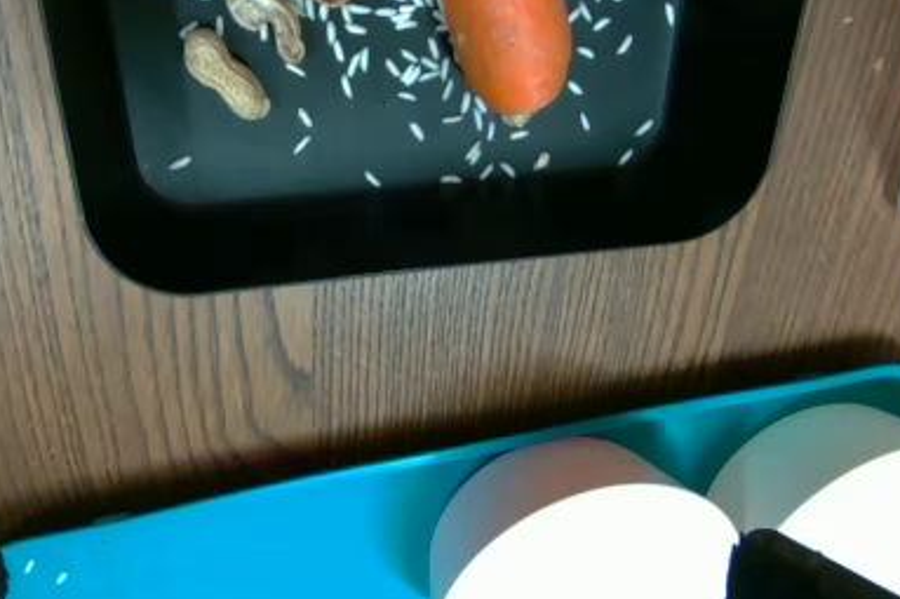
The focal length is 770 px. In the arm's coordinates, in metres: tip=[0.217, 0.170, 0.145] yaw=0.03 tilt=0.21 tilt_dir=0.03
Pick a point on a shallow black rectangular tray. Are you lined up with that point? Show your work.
Shallow black rectangular tray: at (278, 217)
Going straight down, the gripper lands at: (258, 184)
Offset right in the picture ≈ 0.006 m
Offset up in the picture ≈ -0.009 m
Picture right, in the arm's axes = (cos(yaw), sin(yaw)) = (cos(0.03), sin(0.03)) = (1.000, 0.030)
Picture up, in the arm's axes = (-sin(yaw), cos(yaw)) = (-0.030, 1.000)
Move = offset right × picture right + offset up × picture up = 0.006 × (1.000, 0.030) + (-0.009) × (-0.030, 1.000) = (0.006, -0.009) m
Goal = tip + move = (0.217, 0.170) + (0.006, -0.009) = (0.223, 0.161) m
Distance to move = √(0.006² + (-0.009)²) = 0.011 m
Lined up (within 0.02 m)? 0.011 < 0.02, so yes
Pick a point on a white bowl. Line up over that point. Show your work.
White bowl: at (884, 494)
Going straight down, the gripper lands at: (258, 184)
Offset right in the picture ≈ 0.221 m
Offset up in the picture ≈ -0.118 m
Picture right, in the arm's axes = (cos(yaw), sin(yaw)) = (cos(0.03), sin(0.03)) = (1.000, 0.030)
Picture up, in the arm's axes = (-sin(yaw), cos(yaw)) = (-0.030, 1.000)
Move = offset right × picture right + offset up × picture up = 0.221 × (1.000, 0.030) + (-0.118) × (-0.030, 1.000) = (0.225, -0.111) m
Goal = tip + move = (0.217, 0.170) + (0.225, -0.111) = (0.442, 0.059) m
Distance to move = √(0.225² + (-0.111)²) = 0.251 m
Already lined up (within 0.02 m)? 0.251 ≥ 0.02, so no
